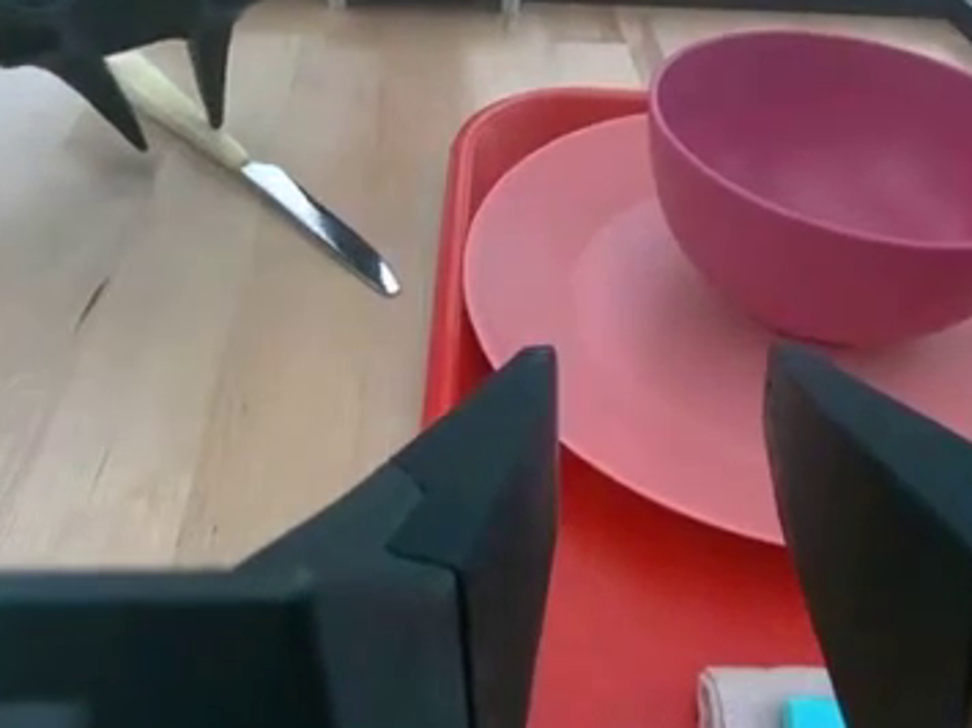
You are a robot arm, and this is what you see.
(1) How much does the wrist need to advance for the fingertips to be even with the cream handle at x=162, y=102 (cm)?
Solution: 31.6 cm in the pointing direction.
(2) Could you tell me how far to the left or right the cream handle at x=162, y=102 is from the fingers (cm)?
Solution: Close to 21.2 cm left.
